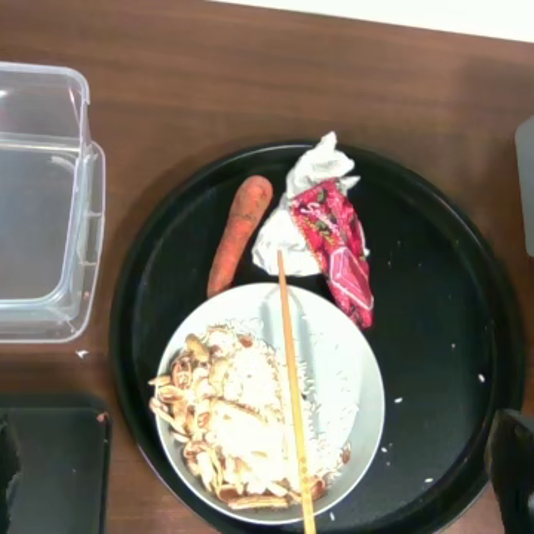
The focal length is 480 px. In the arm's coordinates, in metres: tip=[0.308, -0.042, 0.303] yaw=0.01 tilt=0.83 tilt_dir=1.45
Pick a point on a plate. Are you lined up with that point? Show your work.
Plate: pixel (353, 401)
Spot straight below the gripper: (198, 447)
Gap right in the picture ~ 0.129 m
Gap up in the picture ~ 0.039 m
Picture right, in the arm's axes = (cos(yaw), sin(yaw)) = (cos(0.01), sin(0.01)) = (1.000, 0.010)
Picture up, in the arm's axes = (-sin(yaw), cos(yaw)) = (-0.010, 1.000)
Move = gap right * picture right + gap up * picture up = 0.129 * (1.000, 0.010) + 0.039 * (-0.010, 1.000) = (0.129, 0.040) m
Target = tip + move = (0.308, -0.042) + (0.129, 0.040) = (0.437, -0.002) m
Length of the move = sqrt(0.129**2 + 0.040**2) = 0.135 m
Lined up (within 0.02 m)? 0.135 >= 0.02, so no
